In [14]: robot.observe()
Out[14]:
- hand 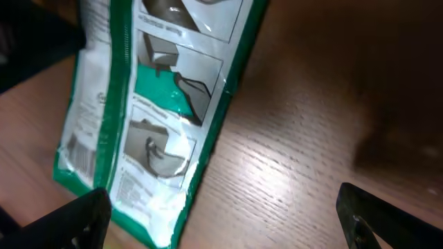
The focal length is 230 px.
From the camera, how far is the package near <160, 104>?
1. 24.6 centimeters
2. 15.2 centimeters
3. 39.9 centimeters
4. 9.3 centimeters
2. 15.2 centimeters
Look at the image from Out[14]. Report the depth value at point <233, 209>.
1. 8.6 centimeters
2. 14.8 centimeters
2. 14.8 centimeters
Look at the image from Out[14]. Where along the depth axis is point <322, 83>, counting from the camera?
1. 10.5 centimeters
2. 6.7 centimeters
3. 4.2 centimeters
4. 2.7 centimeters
1. 10.5 centimeters
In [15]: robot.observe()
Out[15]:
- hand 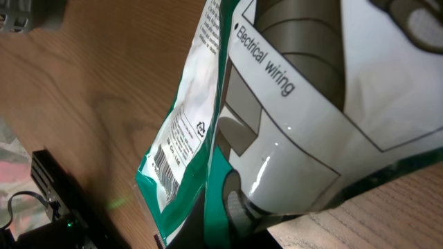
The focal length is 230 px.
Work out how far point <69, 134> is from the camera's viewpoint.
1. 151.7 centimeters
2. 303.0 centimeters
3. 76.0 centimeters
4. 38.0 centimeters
4. 38.0 centimeters
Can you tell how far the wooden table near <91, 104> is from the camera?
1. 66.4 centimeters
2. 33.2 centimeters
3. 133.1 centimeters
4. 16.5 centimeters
2. 33.2 centimeters
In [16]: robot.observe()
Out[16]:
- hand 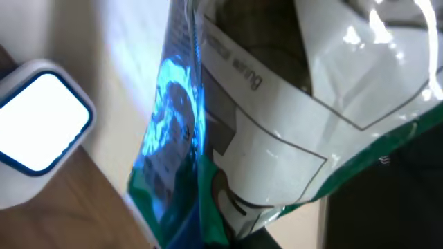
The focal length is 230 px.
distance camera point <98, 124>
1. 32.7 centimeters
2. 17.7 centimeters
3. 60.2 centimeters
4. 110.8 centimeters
1. 32.7 centimeters
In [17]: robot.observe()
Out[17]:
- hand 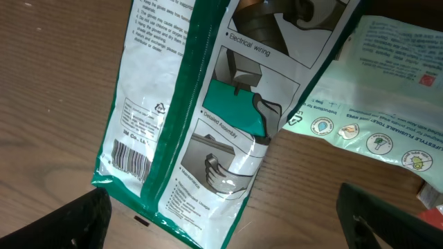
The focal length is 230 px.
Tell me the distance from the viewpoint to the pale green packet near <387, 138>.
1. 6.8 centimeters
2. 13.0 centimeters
2. 13.0 centimeters
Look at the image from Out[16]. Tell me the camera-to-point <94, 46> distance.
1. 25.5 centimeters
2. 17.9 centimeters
1. 25.5 centimeters
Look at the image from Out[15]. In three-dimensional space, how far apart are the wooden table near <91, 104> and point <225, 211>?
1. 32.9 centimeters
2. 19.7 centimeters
1. 32.9 centimeters
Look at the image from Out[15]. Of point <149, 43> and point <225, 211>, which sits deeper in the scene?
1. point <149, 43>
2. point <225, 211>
1. point <149, 43>
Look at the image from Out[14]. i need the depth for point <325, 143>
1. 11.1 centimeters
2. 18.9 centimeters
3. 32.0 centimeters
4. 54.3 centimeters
1. 11.1 centimeters
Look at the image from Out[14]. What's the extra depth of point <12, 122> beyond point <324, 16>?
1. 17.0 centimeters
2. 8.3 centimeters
1. 17.0 centimeters
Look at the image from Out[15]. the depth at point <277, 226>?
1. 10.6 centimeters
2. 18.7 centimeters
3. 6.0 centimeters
2. 18.7 centimeters
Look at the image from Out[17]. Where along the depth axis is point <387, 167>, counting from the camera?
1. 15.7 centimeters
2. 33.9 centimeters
1. 15.7 centimeters
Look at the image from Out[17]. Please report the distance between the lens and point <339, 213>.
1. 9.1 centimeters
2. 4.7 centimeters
1. 9.1 centimeters
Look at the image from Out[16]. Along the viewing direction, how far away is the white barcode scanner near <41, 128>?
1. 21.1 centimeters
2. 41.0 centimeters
1. 21.1 centimeters
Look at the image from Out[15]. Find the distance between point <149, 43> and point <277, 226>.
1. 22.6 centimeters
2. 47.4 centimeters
1. 22.6 centimeters
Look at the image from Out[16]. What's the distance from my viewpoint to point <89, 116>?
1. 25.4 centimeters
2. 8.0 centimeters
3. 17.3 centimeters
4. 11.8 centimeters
1. 25.4 centimeters
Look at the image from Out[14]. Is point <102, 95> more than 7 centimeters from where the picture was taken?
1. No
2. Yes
2. Yes
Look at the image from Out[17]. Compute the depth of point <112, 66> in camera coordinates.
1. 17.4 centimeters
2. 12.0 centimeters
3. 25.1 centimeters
1. 17.4 centimeters
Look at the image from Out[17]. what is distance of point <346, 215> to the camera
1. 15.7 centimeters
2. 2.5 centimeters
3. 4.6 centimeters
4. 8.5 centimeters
4. 8.5 centimeters
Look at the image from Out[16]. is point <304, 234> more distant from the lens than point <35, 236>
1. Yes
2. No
1. Yes
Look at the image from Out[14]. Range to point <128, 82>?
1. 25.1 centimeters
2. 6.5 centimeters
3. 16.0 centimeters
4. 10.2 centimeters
3. 16.0 centimeters
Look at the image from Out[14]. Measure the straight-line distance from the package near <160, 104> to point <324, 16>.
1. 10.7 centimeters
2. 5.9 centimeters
1. 10.7 centimeters
